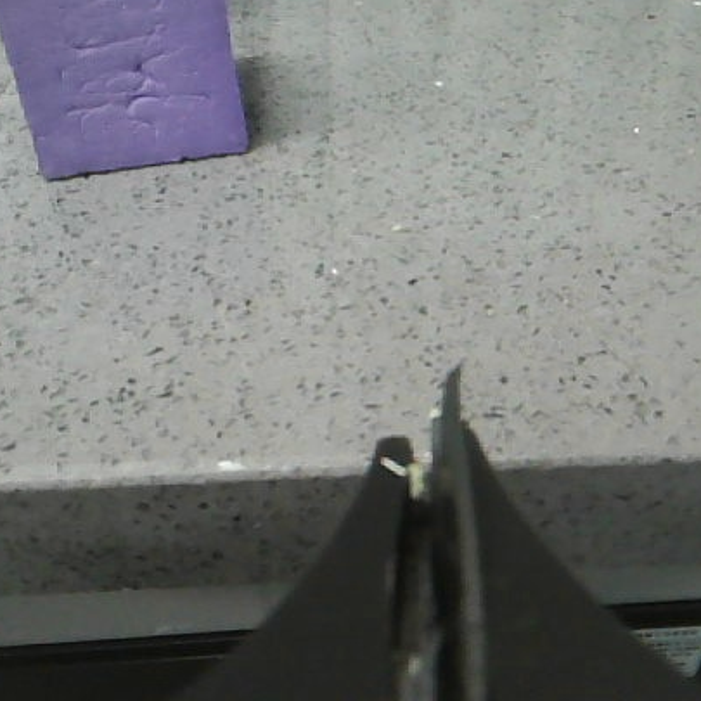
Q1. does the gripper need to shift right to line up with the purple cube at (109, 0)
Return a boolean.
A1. False

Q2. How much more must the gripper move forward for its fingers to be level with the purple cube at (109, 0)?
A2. Close to 13.6cm.

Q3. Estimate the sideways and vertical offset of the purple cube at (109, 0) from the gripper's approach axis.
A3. You'd move 8.3cm left and 5.7cm up.

